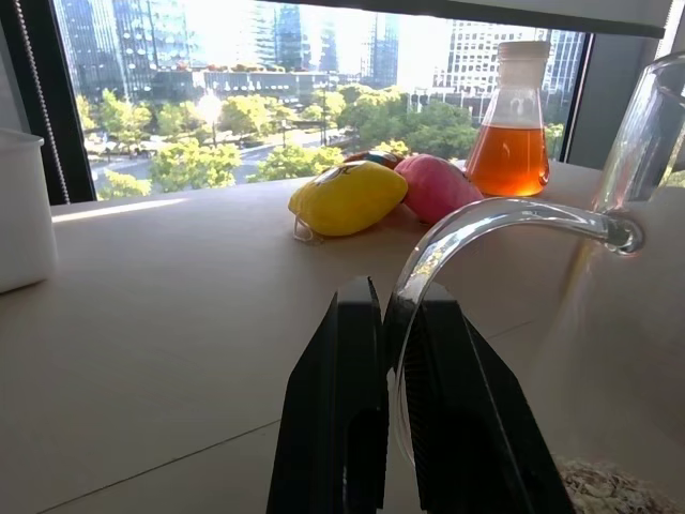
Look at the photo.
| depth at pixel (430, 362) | 0.070 meters |
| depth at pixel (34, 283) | 0.314 meters |
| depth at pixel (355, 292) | 0.083 meters |
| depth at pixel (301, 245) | 0.384 meters |
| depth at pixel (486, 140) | 0.483 meters |
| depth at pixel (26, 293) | 0.302 meters |
